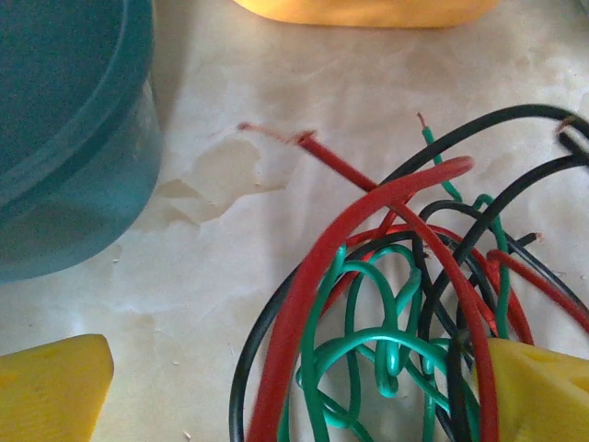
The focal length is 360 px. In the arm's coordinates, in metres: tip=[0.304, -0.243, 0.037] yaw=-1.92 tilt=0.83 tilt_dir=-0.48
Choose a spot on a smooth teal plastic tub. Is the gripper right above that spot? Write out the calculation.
Smooth teal plastic tub: at (80, 140)
Where the gripper would land: (280, 357)
Gap right in the picture ≈ -0.045 m
Gap up in the picture ≈ 0.035 m
Picture right, in the arm's axes = (cos(yaw), sin(yaw)) = (cos(-1.92), sin(-1.92)) = (-0.342, -0.940)
Picture up, in the arm's axes = (-sin(yaw), cos(yaw)) = (0.940, -0.342)
Move = gap right · picture right + gap up · picture up = -0.045 · (-0.342, -0.940) + 0.035 · (0.940, -0.342) = (0.048, 0.030) m
New position = tip + move = (0.304, -0.243) + (0.048, 0.030) = (0.352, -0.213) m
Distance to move = √(0.048² + 0.030²) = 0.057 m
Lined up (within 0.02 m)? 0.057 ≥ 0.02, so no
